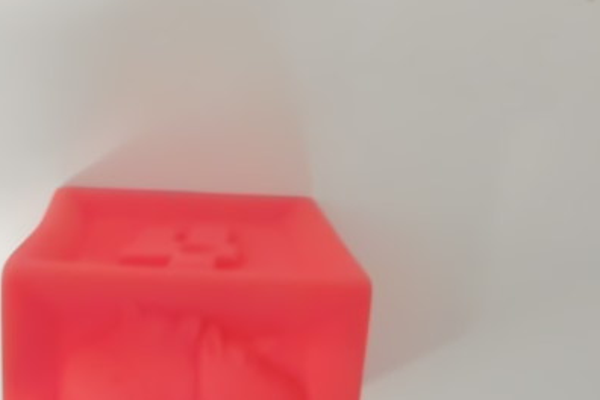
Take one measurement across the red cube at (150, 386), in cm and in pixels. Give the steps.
Real span ≈ 5.4 cm
Edge pixels: (3, 382), (358, 394)
Span in pixels = √((358 − 3)² + (394 − 382)²) = 355 px
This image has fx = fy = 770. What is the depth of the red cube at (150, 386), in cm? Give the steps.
Distance from the camera = focal length × real span / span in pixels = 770 × 5.4 / 355 = 11.7 cm
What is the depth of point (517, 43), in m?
0.150
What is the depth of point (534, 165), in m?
0.157
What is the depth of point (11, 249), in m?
0.162
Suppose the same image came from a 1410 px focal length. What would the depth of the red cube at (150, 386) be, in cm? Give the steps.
Distance from the camera = focal length × real span / span in pixels = 1410 × 5.4 / 355 = 21.4 cm
